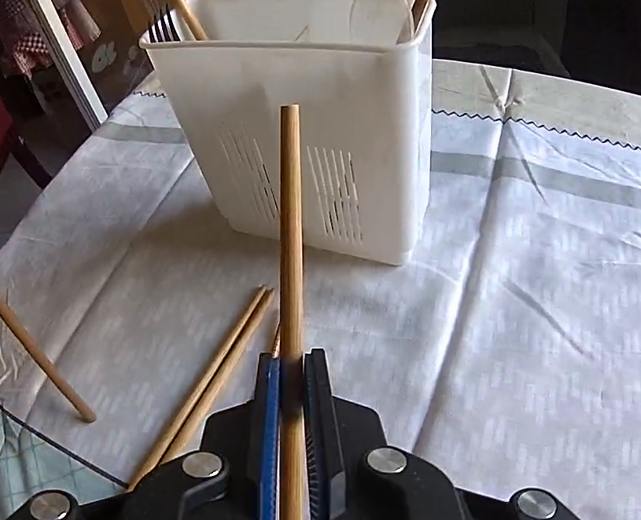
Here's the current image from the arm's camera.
Operator: How far does the camera sit from point (49, 220)? Use m.
Robot: Approximately 0.382 m
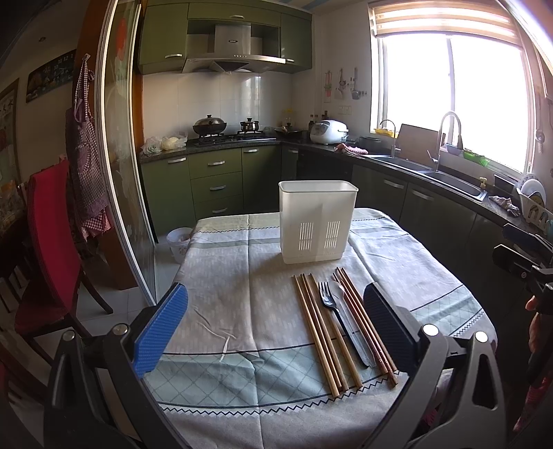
Operator: How far does the camera sit from point (240, 172)? Use m.
Robot: Approximately 1.824 m
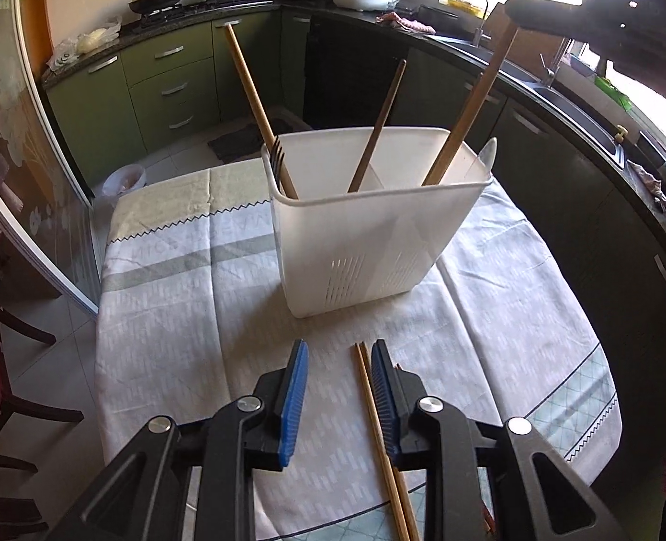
Operator: How far does the camera sit from point (351, 157)? Use m.
Robot: Approximately 0.192 m
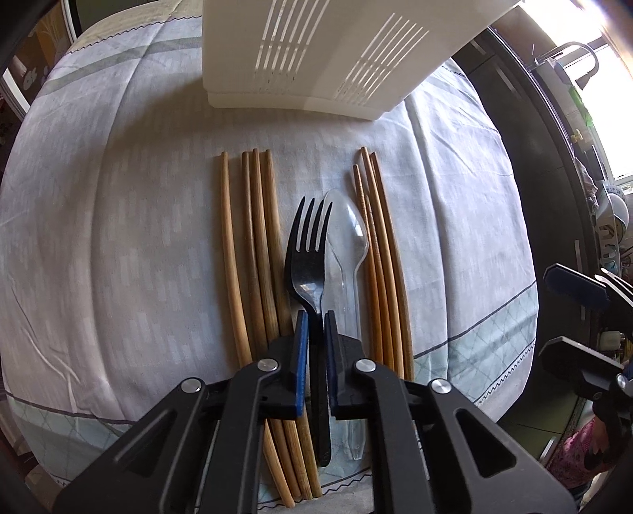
Operator: How far does the camera sit from point (361, 388)? Use m.
Robot: Approximately 0.073 m
